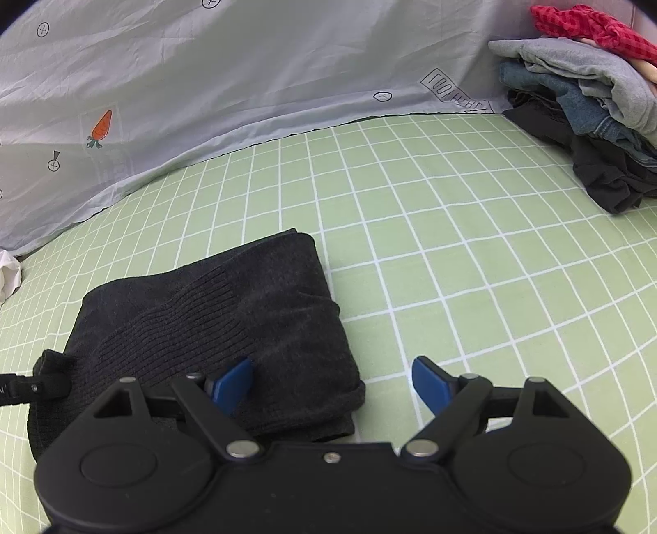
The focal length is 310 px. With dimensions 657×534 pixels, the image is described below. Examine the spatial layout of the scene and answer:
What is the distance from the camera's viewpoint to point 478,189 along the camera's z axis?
27.1cm

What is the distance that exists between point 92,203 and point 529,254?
639mm

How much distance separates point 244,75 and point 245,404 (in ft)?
1.408

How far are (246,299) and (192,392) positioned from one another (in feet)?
0.361

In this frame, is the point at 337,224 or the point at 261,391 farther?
the point at 337,224

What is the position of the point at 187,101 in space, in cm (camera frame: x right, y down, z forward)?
(-22.0, -27.5, 35.8)

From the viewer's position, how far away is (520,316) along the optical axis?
18.9cm

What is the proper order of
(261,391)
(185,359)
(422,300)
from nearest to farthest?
(261,391), (185,359), (422,300)

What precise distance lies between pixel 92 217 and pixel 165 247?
0.898ft

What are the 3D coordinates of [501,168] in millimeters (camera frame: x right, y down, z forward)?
(186, -131, 288)

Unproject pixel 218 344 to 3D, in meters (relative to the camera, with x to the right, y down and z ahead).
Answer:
(-0.069, 0.035, 0.169)

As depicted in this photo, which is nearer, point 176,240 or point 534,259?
point 534,259

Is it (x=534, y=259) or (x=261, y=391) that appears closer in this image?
(x=261, y=391)

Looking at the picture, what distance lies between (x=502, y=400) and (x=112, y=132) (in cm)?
56.5

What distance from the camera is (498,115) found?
14.49 inches

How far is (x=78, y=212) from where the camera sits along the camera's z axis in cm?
40.8

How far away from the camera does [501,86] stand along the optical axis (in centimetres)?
35.1

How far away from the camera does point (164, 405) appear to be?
79 millimetres

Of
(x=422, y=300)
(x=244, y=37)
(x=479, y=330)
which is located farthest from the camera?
(x=244, y=37)

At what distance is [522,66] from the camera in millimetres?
261

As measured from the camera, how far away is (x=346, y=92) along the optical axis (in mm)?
387

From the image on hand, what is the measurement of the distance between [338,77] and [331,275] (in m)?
0.320

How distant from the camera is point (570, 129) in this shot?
0.243 metres
